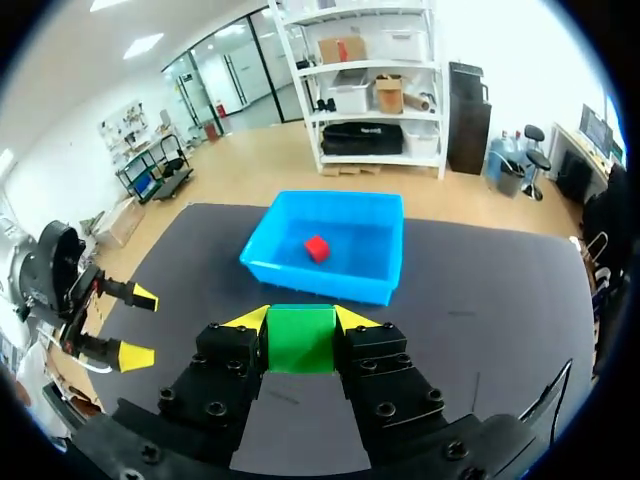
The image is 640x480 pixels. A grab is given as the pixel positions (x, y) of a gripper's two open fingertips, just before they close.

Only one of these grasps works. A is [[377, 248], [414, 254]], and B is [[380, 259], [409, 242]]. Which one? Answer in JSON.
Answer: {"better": "A", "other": "off_balance"}

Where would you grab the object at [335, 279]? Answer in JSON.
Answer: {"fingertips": [[300, 298], [314, 268]]}

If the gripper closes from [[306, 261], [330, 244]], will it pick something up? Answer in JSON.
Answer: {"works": true}

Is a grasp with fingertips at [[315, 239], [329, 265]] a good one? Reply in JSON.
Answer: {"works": true}

